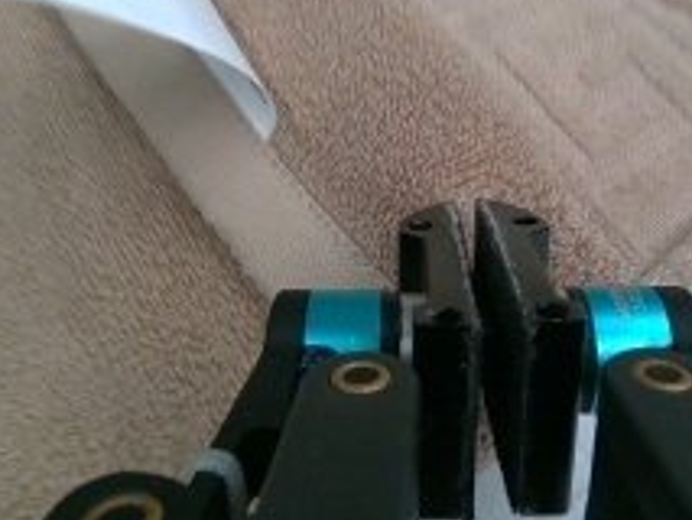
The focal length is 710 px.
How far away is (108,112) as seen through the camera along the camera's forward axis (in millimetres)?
150

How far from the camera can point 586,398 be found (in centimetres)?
7.9

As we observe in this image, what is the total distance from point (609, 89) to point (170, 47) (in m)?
0.092

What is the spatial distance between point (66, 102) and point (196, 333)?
0.205 ft

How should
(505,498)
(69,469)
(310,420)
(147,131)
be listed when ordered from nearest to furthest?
(310,420)
(505,498)
(69,469)
(147,131)

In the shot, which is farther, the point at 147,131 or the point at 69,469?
the point at 147,131

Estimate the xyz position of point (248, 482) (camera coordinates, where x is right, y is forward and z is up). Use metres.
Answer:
(-0.009, 0.071, -0.022)

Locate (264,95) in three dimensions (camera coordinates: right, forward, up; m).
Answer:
(-0.016, 0.143, 0.033)

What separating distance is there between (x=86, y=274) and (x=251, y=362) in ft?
0.123

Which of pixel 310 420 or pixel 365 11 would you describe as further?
pixel 365 11

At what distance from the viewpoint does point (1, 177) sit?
148mm

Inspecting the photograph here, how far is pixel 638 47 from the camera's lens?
137 mm

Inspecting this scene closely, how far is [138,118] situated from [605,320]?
0.107 m

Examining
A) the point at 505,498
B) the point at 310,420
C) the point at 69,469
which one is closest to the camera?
the point at 310,420

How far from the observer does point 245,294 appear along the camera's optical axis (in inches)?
5.08

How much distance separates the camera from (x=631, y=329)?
0.077 metres

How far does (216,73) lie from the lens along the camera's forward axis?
0.150m

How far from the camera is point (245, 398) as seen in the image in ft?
0.250

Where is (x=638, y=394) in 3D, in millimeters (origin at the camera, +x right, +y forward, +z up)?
(28, 65, -13)

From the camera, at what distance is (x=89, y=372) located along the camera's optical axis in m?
0.128

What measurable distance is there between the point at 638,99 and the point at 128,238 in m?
0.102

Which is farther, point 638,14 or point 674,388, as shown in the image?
point 638,14
